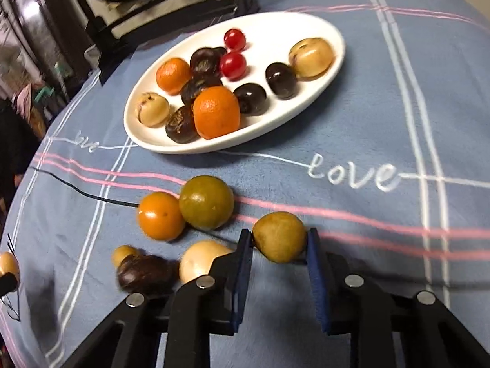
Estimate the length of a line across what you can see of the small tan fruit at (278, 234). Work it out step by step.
True size ≈ 2.7 cm
Endpoints: (276, 263), (281, 211)
Size in the image = √((281 - 276)² + (263 - 211)²) = 52 px
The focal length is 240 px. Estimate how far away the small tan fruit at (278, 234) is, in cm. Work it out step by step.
Distance = focal length × true size / size in the image = 240 × 2.7 / 52 = 12.5 cm
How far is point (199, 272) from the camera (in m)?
0.122
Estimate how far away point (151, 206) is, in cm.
15.5
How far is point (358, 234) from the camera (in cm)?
14.1
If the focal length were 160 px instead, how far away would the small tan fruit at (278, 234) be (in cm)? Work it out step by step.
Distance = focal length × true size / size in the image = 160 × 2.7 / 52 = 8.3 cm
